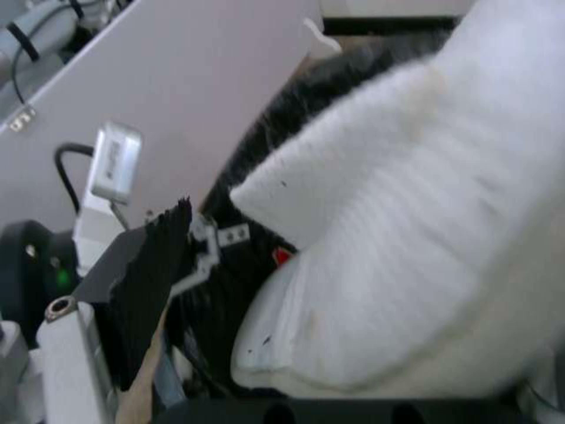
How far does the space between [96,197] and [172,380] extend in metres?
0.105

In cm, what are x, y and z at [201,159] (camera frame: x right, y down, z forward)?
(-23.5, -11.8, 82.4)

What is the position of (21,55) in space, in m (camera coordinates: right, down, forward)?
(-0.656, -0.298, 0.714)

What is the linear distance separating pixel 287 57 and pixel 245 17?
201 mm

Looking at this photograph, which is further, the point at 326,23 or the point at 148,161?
the point at 326,23

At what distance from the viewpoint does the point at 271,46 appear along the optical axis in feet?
3.072

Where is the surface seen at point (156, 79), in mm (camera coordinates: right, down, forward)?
(-307, -246, 693)

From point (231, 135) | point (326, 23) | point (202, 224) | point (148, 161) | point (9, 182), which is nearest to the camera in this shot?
point (202, 224)

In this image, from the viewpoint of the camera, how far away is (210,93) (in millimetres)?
807

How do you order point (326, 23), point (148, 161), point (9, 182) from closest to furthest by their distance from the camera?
point (9, 182) < point (148, 161) < point (326, 23)

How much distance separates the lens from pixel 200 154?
2.686 ft

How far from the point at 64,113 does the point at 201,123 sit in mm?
316

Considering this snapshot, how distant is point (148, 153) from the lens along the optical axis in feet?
2.319

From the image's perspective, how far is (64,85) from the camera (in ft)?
1.857

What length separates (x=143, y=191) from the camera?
71.8cm

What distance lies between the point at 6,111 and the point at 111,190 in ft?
2.788

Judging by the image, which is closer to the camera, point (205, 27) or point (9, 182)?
point (9, 182)

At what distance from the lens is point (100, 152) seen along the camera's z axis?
7.54 inches

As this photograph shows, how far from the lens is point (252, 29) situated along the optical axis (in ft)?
2.852

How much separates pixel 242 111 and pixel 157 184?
315 mm

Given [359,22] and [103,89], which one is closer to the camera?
[103,89]

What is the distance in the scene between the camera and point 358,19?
1.004 meters

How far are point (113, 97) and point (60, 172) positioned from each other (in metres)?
0.160
